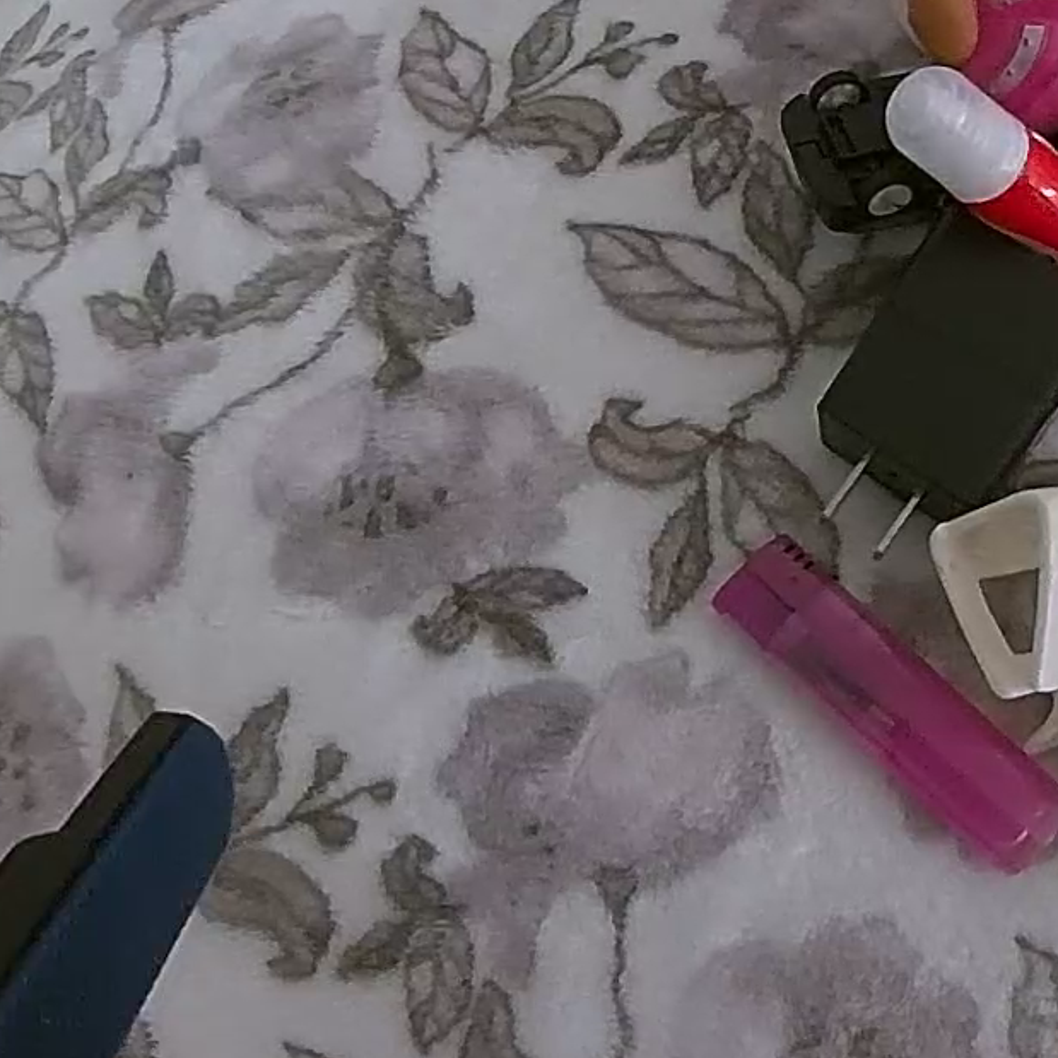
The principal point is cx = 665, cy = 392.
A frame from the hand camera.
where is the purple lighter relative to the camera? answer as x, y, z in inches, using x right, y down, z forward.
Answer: 1.0, 1.5, 7.7
